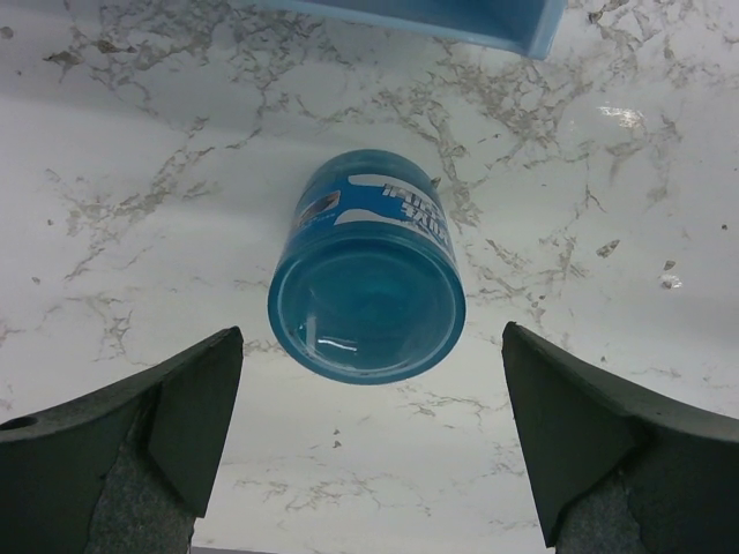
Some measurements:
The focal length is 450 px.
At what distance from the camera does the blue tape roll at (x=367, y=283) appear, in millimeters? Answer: approx. 139mm
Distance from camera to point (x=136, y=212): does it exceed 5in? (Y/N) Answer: Y
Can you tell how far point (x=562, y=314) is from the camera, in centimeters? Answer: approx. 23.5cm
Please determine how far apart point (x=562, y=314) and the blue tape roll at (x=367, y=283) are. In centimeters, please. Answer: approx. 14.0cm
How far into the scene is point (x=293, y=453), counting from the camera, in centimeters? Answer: approx. 31.0cm
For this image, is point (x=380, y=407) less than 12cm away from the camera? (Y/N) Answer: N
